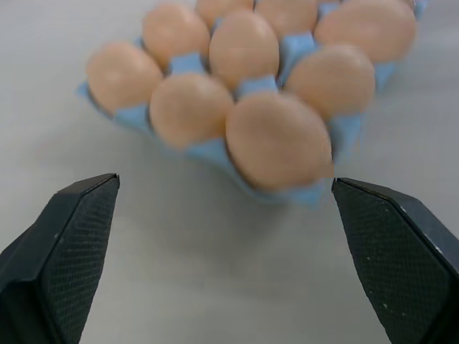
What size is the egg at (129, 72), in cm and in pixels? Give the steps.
Actual size ≈ 3.7 cm
Edges: (88, 86), (155, 64)
Size in the image = √((155 - 88)² + (86 - 64)²) = 71 px
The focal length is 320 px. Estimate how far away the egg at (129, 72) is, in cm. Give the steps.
Distance from the camera = focal length × actual size / size in the image = 320 × 3.7 / 71 = 16.7 cm
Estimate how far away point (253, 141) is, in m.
0.13
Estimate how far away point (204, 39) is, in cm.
18.1
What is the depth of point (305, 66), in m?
0.15
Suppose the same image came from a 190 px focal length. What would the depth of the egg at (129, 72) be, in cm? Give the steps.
Distance from the camera = focal length × actual size / size in the image = 190 × 3.7 / 71 = 9.9 cm
